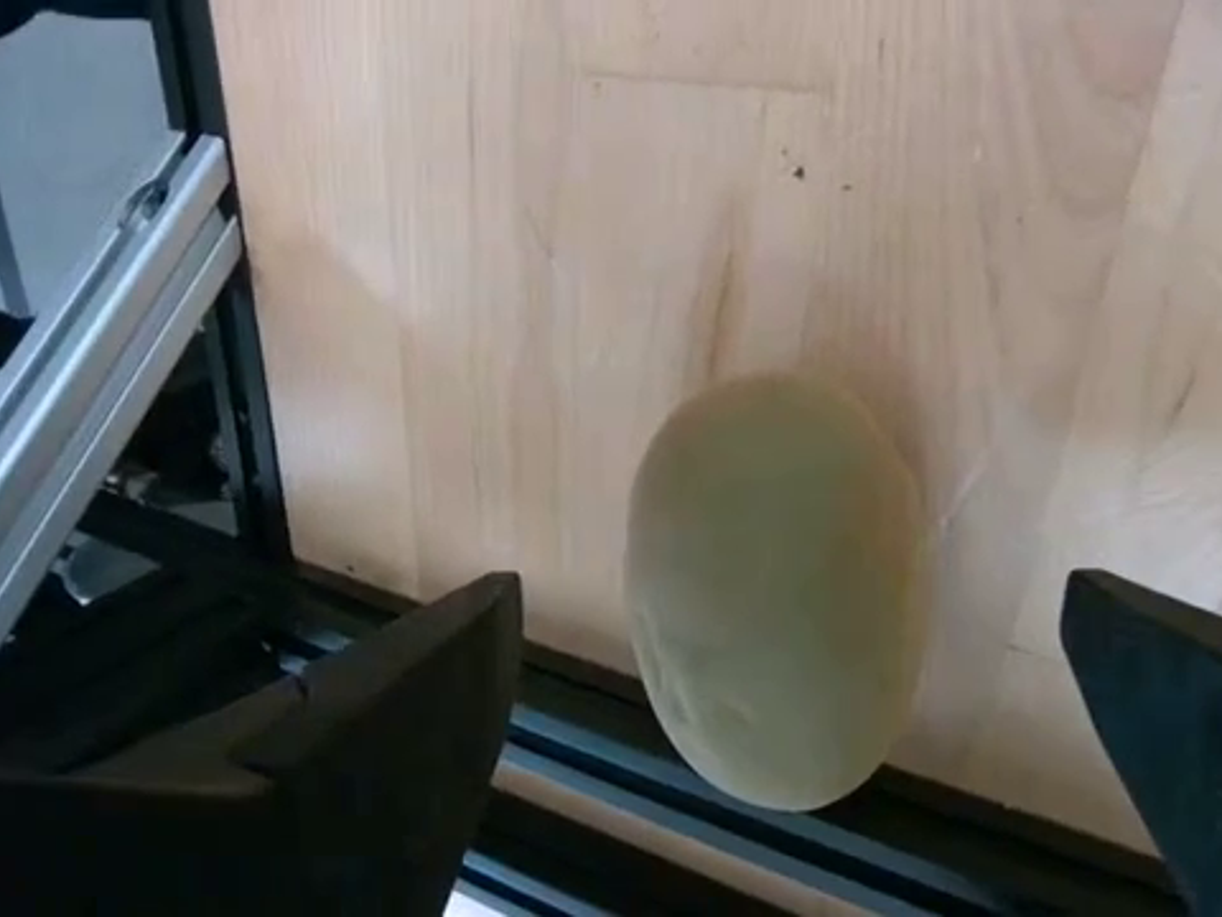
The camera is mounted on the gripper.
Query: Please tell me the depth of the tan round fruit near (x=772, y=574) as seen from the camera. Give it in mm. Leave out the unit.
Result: 124
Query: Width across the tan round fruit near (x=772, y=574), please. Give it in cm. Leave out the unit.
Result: 4.8
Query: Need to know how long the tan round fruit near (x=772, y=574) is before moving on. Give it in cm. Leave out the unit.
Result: 7.3
